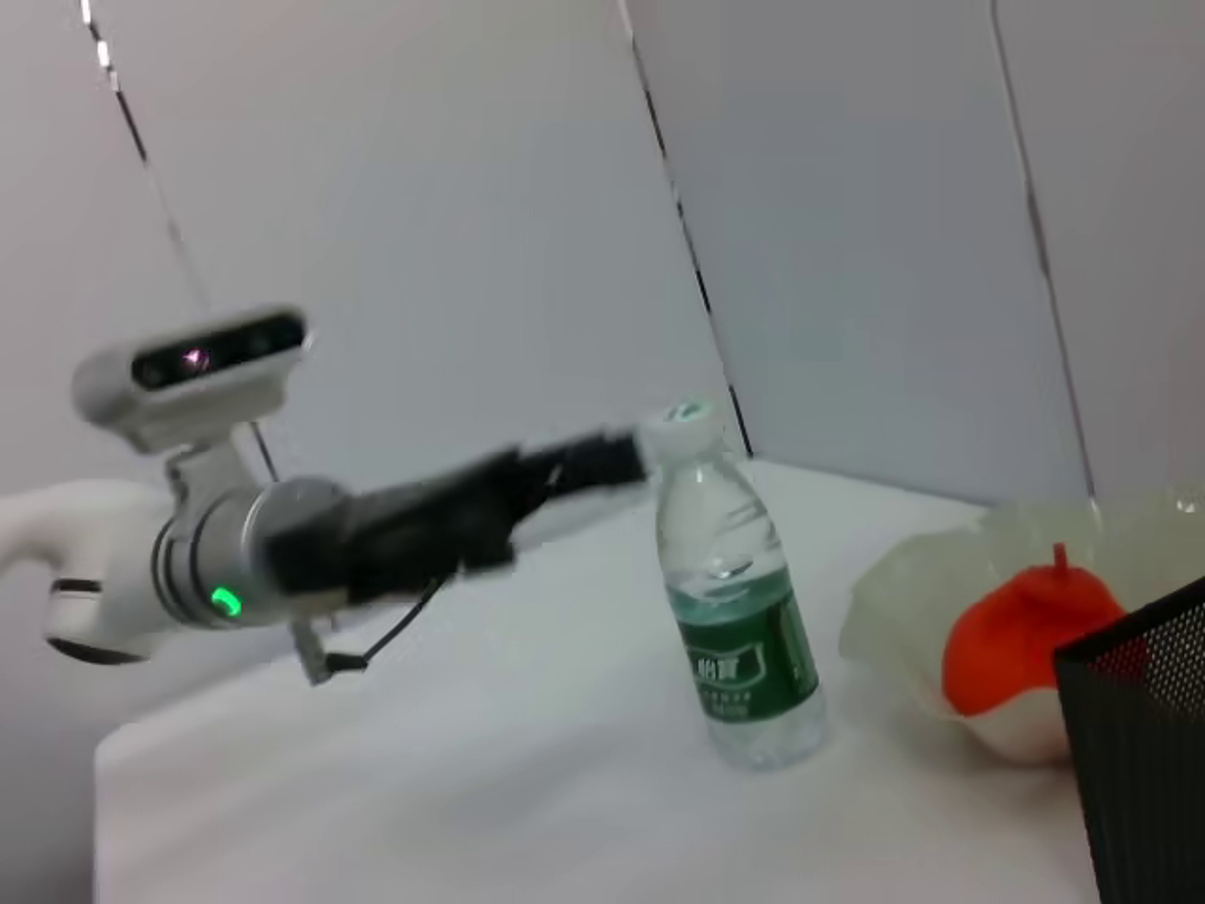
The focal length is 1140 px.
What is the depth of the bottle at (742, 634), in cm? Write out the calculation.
Actual span ≈ 18.3 cm
Edges: (678, 405), (779, 766)
Span in the image = √((779 - 678)² + (766 - 405)²) = 375 px
Distance from the camera = focal length × actual span / span in the image = 1140 × 18.3 / 375 = 55.6 cm
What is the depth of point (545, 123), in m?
0.96
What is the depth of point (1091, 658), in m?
0.37
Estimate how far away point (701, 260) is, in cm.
102.8
